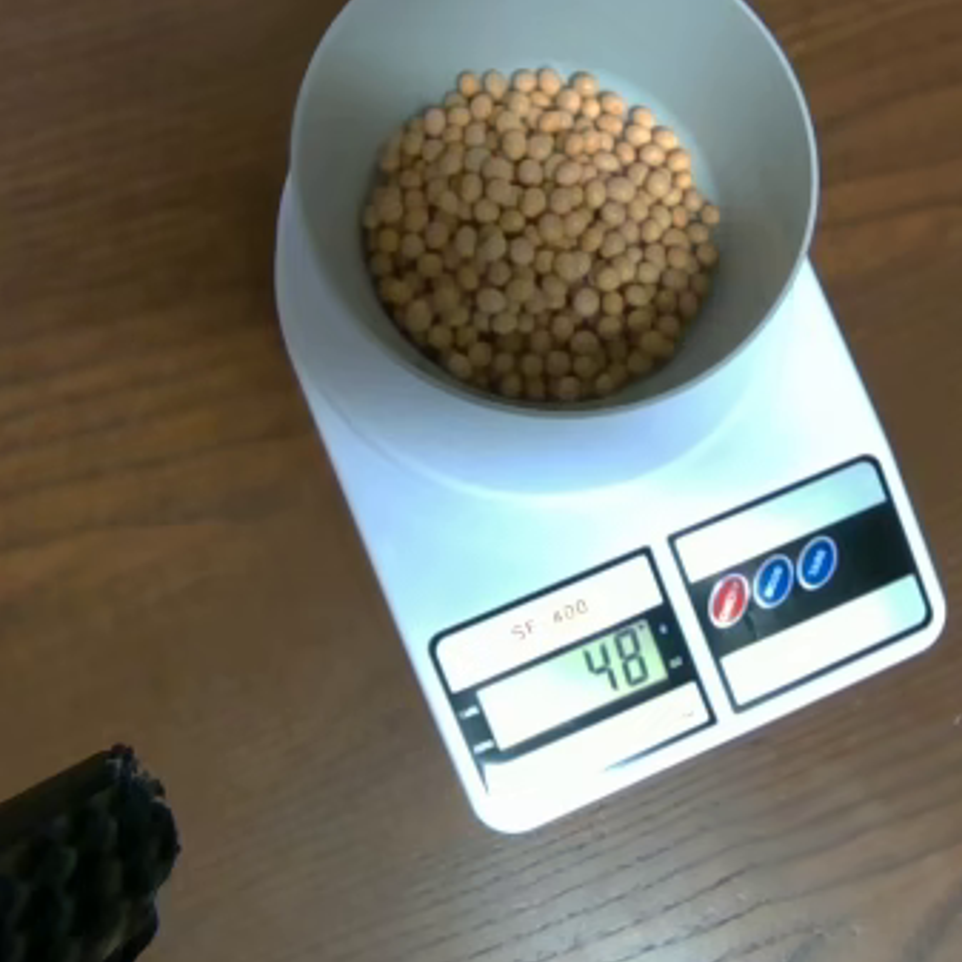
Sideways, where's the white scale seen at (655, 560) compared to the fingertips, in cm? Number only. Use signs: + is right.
+1.9
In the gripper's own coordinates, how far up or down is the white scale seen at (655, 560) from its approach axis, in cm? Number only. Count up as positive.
-6.2
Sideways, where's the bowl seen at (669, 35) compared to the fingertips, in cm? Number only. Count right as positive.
+2.0
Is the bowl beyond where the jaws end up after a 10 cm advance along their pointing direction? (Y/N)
Y
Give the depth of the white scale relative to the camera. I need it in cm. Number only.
26.5
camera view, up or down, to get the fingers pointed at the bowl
up
